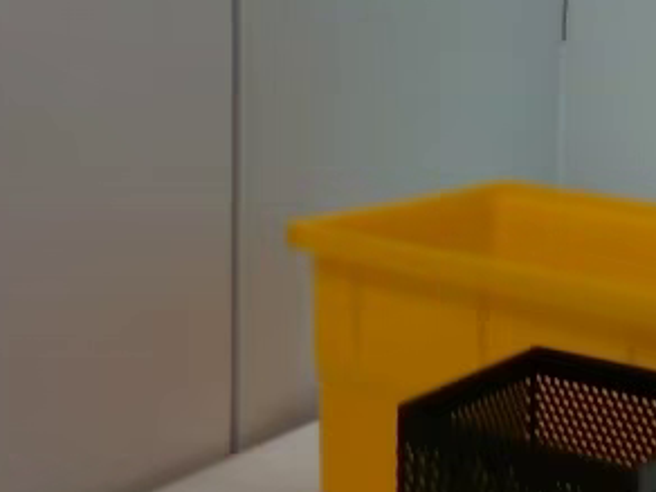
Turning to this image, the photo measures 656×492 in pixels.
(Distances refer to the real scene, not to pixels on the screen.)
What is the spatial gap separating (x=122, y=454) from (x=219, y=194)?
0.383ft

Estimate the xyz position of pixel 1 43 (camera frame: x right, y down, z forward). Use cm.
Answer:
(-11.5, -7.2, 49.1)

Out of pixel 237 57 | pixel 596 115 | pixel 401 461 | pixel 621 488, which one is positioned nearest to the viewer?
pixel 621 488

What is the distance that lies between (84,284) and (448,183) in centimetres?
30.0

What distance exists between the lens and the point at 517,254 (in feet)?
2.018

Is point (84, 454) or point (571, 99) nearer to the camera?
point (84, 454)

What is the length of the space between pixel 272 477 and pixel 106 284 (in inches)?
4.65

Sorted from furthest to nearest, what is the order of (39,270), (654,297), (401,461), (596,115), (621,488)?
(596,115), (39,270), (654,297), (401,461), (621,488)

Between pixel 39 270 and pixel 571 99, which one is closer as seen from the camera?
pixel 39 270

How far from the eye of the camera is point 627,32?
0.892 metres

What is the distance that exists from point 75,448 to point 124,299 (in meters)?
0.060

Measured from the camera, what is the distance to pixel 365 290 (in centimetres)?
51.8

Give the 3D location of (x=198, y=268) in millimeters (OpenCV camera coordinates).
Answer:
(-56, 9, 601)

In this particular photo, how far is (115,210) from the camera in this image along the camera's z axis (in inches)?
21.71

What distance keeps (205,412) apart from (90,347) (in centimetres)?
8.5

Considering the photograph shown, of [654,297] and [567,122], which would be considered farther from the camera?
[567,122]

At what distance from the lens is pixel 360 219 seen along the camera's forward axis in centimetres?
54.9

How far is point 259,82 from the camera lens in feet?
2.026

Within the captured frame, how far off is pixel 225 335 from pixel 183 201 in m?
0.073

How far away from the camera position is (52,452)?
545mm

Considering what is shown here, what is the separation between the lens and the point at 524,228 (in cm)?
61.0

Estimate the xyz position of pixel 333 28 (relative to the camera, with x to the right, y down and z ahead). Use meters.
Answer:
(0.002, -0.107, 0.664)

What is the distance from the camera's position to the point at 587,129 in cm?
92.1
